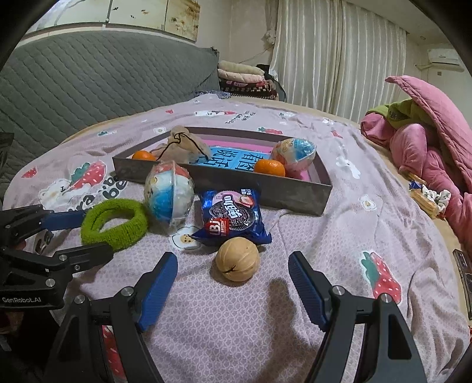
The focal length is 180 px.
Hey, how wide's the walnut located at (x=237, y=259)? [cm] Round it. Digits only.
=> 3
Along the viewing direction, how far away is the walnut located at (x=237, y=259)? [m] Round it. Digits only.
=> 0.12
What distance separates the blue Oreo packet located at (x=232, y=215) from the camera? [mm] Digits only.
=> 153
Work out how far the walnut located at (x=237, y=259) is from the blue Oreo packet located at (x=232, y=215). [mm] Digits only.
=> 43
